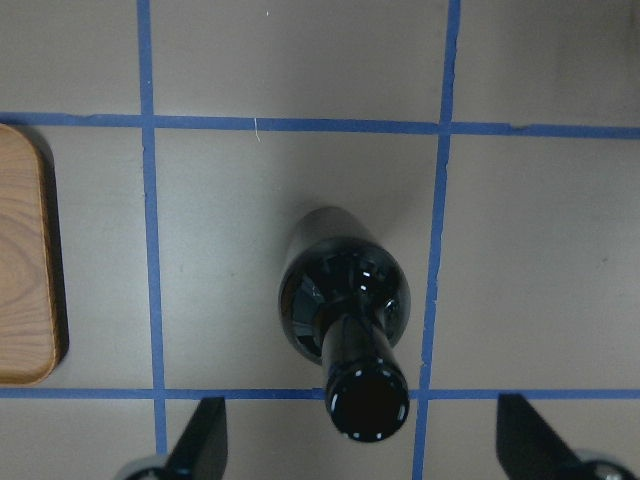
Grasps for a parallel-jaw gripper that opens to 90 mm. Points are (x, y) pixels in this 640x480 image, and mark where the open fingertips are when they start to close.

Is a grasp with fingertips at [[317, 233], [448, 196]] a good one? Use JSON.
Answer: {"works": false, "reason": "misses"}

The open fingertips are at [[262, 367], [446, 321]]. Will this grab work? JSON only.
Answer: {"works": true}

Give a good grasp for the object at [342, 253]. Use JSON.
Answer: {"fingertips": [[292, 364], [420, 335]]}

